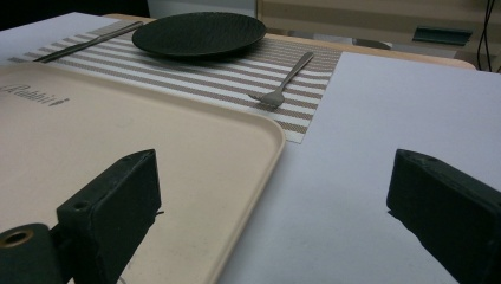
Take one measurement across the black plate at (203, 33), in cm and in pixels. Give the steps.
Physical span ≈ 20.1 cm
Edge pixels: (132, 39), (264, 29)
Span in the image = √((264 − 132)² + (39 − 29)²) = 132 px
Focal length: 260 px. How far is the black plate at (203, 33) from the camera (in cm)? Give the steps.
Distance from the camera = focal length × physical span / span in the image = 260 × 20.1 / 132 = 39.6 cm
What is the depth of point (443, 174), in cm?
7.5
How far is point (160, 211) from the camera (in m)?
0.168
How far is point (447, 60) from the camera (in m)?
0.403
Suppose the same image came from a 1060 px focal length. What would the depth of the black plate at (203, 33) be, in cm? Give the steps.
Distance from the camera = focal length × physical span / span in the image = 1060 × 20.1 / 132 = 161.4 cm
